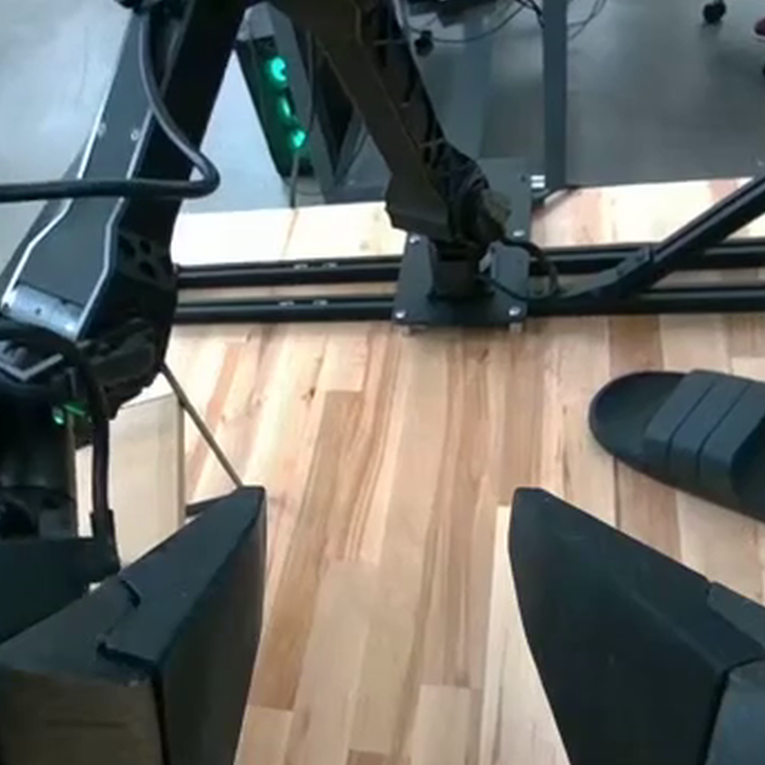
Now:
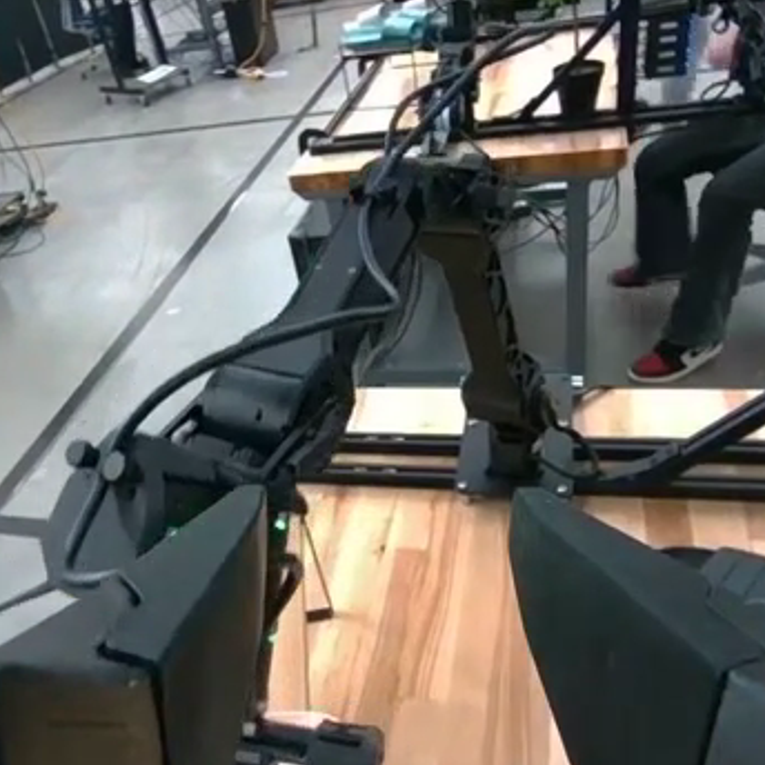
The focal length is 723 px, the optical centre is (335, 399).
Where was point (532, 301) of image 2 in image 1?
[515, 94]
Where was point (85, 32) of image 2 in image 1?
out of view
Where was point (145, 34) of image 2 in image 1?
out of view
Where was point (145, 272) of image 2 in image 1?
[88, 97]
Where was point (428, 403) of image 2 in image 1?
[369, 221]
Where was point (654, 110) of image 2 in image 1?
out of view
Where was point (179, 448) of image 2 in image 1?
moved
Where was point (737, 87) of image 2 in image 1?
out of view
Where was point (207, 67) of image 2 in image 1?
out of view
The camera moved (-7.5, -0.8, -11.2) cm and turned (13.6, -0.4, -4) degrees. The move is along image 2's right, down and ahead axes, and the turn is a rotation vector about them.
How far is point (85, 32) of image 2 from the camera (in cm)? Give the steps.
Same point in image 1: out of view, so can't triangulate
Depth ≈ 584.2 cm
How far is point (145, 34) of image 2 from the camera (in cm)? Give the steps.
Same point in image 1: out of view, so can't triangulate
Depth ≈ 621.2 cm
